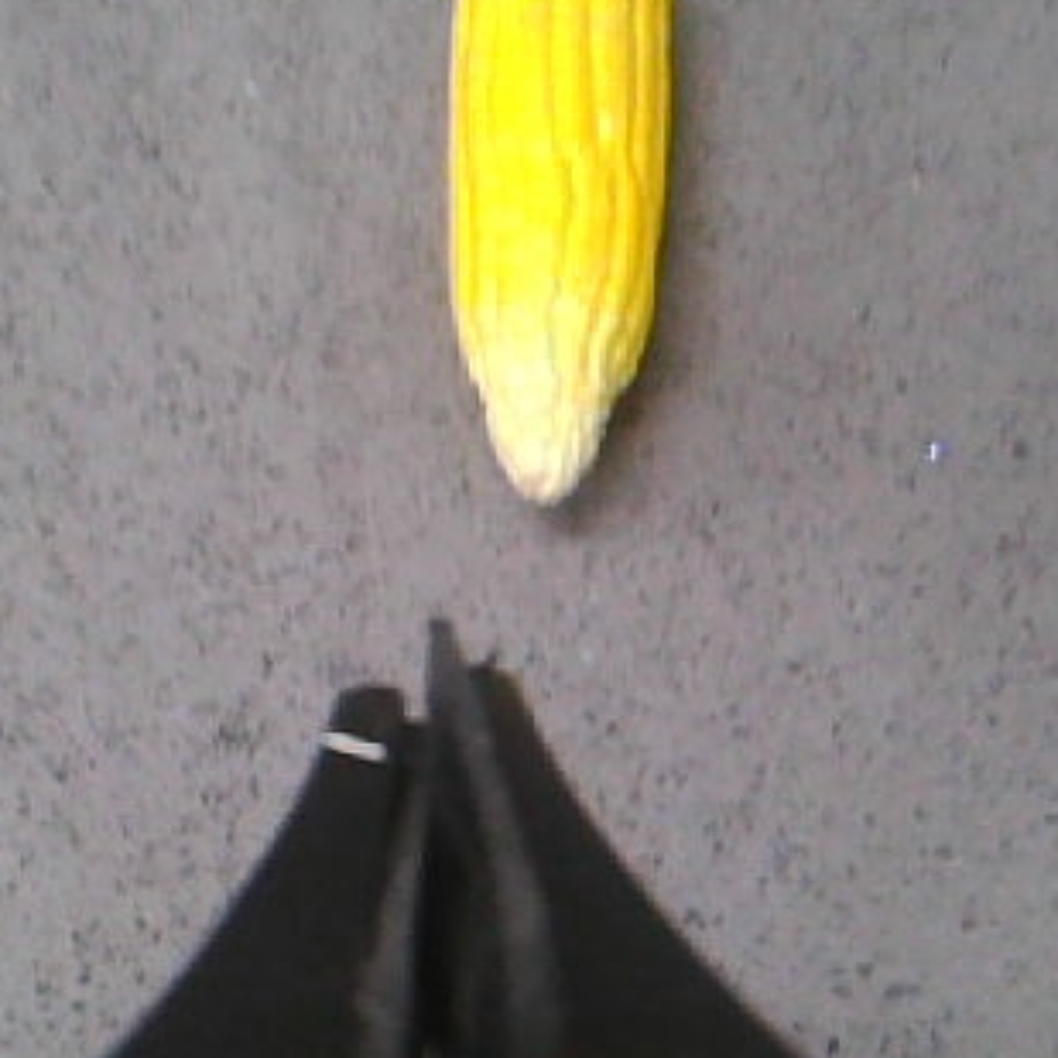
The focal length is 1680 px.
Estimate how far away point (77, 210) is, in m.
0.401
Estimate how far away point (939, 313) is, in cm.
37.1
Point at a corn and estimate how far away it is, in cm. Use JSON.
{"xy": [563, 18], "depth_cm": 37.2}
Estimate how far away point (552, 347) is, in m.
0.324
